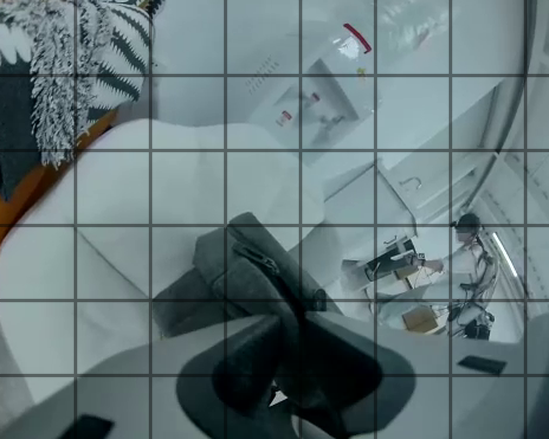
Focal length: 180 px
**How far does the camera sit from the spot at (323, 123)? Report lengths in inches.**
19.1 in.

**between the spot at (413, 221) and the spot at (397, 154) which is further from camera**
The spot at (397, 154).

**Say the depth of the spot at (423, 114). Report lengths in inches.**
31.8 in.

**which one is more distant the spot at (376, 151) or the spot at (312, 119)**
The spot at (376, 151).

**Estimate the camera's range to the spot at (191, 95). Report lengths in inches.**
22.0 in.

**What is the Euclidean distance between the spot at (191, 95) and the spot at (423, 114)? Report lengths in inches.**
50.3 in.

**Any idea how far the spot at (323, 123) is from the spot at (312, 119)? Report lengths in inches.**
1.5 in.

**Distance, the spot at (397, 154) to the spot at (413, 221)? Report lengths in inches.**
20.1 in.

